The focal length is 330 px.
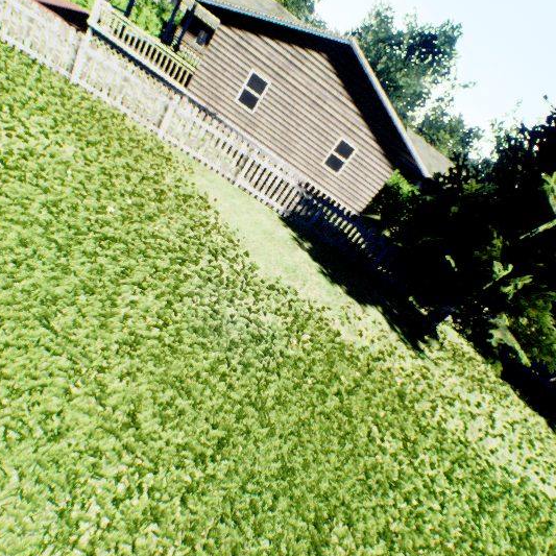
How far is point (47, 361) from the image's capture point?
2.96m

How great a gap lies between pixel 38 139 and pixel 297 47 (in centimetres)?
1244

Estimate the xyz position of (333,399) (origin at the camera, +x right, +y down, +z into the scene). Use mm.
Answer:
(794, 1733, 4919)

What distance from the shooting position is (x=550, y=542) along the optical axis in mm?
5501

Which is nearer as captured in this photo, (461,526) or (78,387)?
(78,387)

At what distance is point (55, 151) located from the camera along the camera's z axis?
539 centimetres

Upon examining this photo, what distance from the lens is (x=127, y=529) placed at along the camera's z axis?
2.43 m

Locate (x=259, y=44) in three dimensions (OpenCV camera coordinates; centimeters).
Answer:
(-82, -1016, 1401)

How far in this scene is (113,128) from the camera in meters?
7.44

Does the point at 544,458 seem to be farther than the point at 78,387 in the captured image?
Yes

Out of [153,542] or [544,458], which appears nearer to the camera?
[153,542]

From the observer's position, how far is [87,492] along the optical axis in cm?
248

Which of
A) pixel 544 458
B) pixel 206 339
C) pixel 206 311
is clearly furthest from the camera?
pixel 544 458

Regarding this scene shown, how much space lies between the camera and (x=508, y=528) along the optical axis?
5.16m

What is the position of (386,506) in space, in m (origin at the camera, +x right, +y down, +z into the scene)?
(1.26, 2.64, 4.03)

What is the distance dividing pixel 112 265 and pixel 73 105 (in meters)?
5.30

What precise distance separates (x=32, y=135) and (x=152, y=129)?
12.8 feet

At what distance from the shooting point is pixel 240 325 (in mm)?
4932

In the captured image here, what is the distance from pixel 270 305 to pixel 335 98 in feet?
41.6

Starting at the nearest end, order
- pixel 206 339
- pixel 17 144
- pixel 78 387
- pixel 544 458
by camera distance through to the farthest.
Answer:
pixel 78 387 < pixel 206 339 < pixel 17 144 < pixel 544 458

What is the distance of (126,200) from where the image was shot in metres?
5.57

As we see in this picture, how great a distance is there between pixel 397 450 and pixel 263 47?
15651mm

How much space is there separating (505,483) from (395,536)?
3.50 metres
